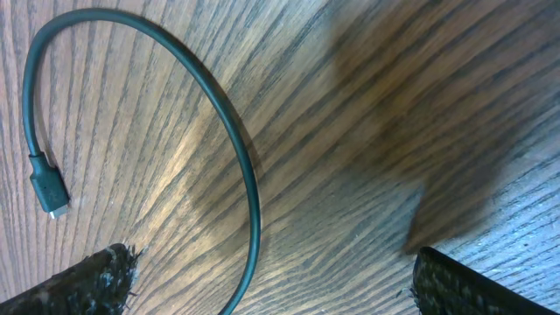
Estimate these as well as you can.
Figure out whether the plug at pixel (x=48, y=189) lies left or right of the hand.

I'd say left.

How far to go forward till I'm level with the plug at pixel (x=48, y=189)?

Close to 0.060 m.

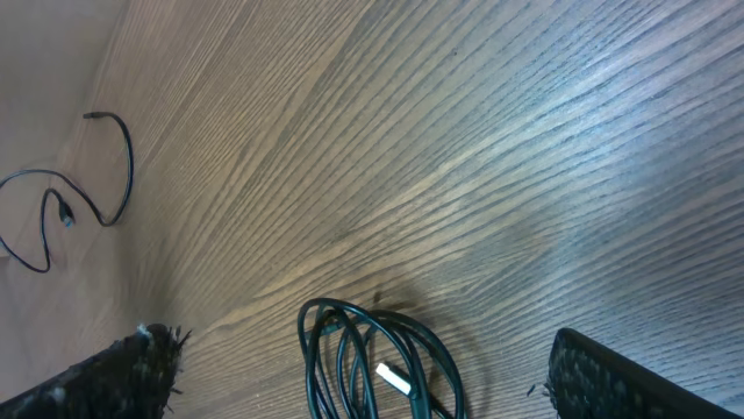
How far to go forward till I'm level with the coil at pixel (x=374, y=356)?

Close to 0.142 m.

